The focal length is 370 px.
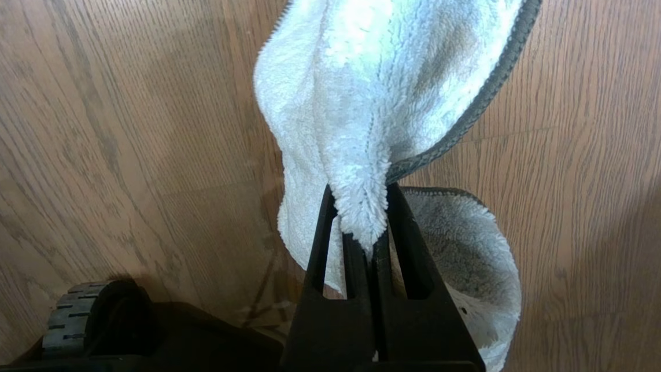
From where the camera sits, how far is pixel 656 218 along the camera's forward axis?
1.788 ft

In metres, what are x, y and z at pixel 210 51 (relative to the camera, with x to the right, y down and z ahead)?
(-0.134, -0.150, 0.420)

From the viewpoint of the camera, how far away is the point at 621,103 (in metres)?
0.476

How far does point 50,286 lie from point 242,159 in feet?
1.191

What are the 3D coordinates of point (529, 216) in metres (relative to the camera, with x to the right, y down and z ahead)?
(0.286, 0.044, 0.530)

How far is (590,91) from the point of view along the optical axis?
46.6cm

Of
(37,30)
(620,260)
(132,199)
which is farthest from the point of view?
(620,260)

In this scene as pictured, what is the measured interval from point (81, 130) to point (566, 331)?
790 millimetres

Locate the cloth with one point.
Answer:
[388,79]

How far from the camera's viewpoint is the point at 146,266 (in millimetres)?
528

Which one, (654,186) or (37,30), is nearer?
(37,30)

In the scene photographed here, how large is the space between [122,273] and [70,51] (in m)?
0.301

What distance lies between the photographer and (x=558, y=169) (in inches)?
19.88

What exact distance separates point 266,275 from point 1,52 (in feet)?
1.337

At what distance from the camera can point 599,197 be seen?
53.1 centimetres

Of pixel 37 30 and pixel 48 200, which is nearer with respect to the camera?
pixel 37 30

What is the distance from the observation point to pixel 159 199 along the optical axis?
487 millimetres

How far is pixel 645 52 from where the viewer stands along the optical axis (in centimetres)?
45.3
